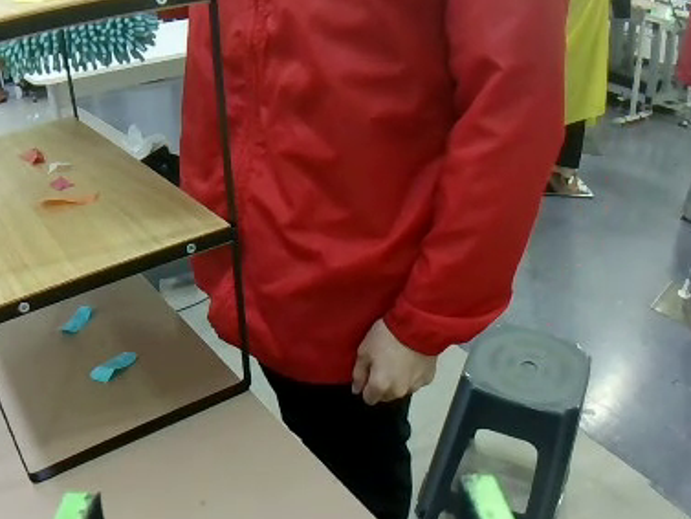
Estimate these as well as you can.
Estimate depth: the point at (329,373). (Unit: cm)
The point at (329,373) is at a depth of 68.7 centimeters.
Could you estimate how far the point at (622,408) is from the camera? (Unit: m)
The range from the camera to the point at (622,408) is 1.668 meters.
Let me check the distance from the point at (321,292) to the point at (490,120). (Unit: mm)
The point at (321,292) and the point at (490,120) sit about 226 millimeters from each other.
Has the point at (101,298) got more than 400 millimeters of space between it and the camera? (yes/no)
Yes.
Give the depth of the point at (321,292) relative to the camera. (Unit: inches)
Measured from the camera, the point at (321,292) is 24.4 inches away.
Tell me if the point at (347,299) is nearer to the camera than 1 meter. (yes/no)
Yes.
